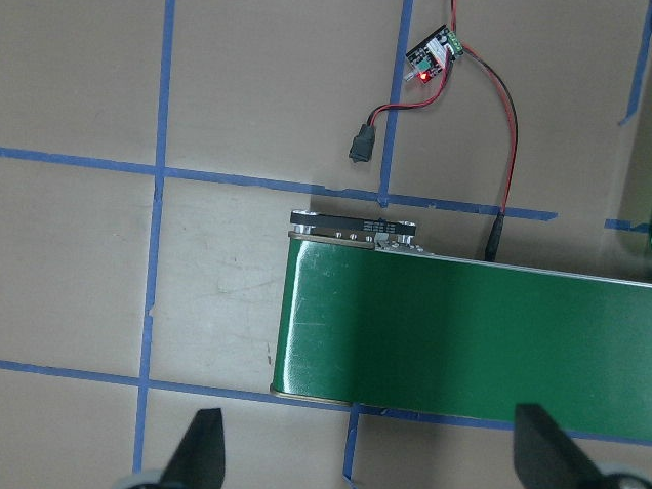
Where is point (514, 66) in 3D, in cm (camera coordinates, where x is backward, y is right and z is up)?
(-48.5, 19.2, 18.2)

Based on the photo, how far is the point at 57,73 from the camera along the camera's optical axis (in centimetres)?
49.6

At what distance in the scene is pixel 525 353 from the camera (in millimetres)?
448

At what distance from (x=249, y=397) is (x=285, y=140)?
0.941ft

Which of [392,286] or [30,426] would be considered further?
[30,426]

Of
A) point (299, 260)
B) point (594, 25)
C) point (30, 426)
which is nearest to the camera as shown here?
point (299, 260)

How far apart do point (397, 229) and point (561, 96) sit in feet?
0.728

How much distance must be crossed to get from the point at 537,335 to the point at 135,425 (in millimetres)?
445

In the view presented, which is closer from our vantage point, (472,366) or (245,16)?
(472,366)

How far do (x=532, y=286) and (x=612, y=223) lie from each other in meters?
0.142

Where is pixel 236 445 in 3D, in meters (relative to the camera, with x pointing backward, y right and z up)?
(-0.544, -0.103, -0.230)

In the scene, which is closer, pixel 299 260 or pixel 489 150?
pixel 299 260

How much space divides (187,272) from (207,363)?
105mm

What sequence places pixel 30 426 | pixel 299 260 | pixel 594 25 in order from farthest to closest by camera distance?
pixel 30 426
pixel 594 25
pixel 299 260

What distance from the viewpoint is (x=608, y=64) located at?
0.483 m

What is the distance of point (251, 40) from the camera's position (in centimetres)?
48.8

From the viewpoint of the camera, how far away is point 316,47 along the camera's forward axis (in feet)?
1.597

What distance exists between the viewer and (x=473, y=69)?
486 mm

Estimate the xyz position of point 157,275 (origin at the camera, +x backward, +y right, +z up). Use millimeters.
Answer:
(-521, -184, -34)

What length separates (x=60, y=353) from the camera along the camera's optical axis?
1.753 ft

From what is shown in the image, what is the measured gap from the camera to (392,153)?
0.498 meters

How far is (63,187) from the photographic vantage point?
1.675 feet

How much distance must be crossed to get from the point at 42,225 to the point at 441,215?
430mm
